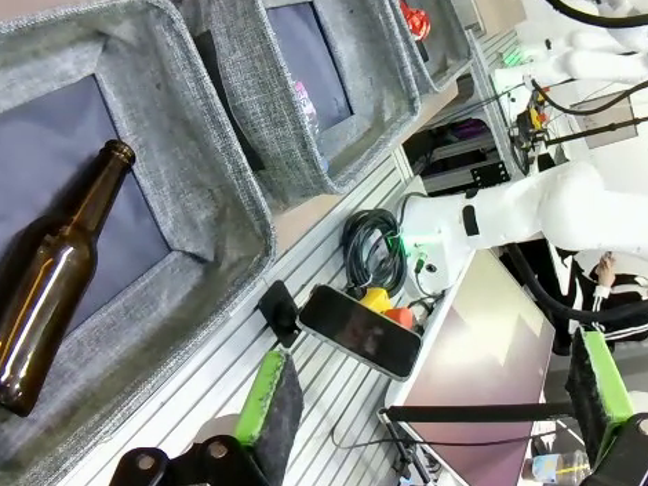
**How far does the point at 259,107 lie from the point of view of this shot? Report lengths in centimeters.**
39.7

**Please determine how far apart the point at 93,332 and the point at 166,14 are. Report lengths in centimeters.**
23.1

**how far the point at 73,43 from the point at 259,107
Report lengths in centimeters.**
15.9

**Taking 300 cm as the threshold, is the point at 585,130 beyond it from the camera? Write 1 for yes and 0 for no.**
0

